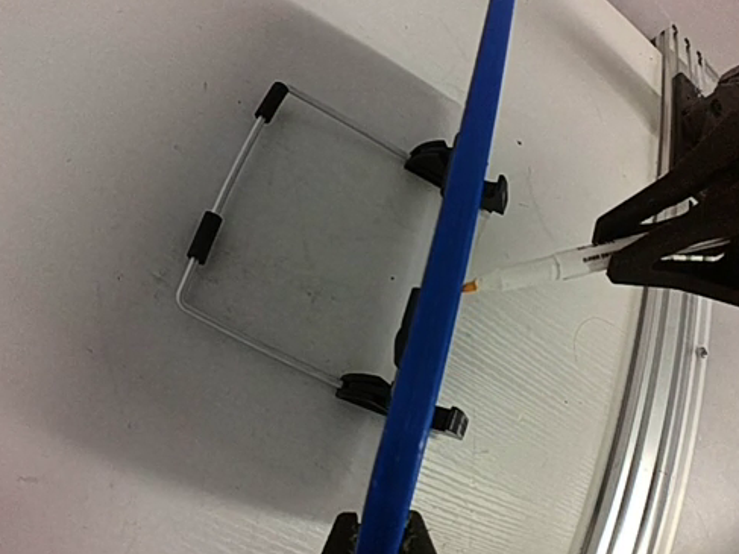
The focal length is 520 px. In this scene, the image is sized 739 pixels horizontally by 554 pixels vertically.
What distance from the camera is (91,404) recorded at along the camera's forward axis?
218 mm

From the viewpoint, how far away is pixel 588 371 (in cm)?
34.9

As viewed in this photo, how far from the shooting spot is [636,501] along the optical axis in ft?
1.06

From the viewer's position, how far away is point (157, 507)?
0.709 ft

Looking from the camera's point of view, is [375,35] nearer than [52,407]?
No

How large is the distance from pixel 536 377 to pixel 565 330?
4.6cm

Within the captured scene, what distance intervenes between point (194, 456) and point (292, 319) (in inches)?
3.46

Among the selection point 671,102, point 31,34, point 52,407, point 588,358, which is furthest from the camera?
point 671,102

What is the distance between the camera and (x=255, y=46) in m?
0.31

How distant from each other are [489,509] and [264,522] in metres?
0.14

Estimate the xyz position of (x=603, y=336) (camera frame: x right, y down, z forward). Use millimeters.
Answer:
(178, 46, 366)

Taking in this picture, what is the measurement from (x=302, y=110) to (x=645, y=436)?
34.4 centimetres

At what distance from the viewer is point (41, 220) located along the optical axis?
23.1cm

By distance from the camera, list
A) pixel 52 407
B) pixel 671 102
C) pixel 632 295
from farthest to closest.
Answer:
pixel 671 102
pixel 632 295
pixel 52 407

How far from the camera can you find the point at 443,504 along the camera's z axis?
0.28 metres

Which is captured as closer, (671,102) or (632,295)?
(632,295)

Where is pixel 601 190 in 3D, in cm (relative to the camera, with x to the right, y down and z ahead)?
(20.3, -7.5, 41.7)

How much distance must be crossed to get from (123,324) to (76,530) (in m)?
0.10

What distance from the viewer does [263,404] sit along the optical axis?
0.25 meters

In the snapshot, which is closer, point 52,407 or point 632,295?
point 52,407

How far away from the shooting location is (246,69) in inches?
12.05

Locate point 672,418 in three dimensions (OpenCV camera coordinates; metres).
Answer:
(0.247, 0.117, 0.362)

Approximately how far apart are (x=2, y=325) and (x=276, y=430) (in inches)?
5.88
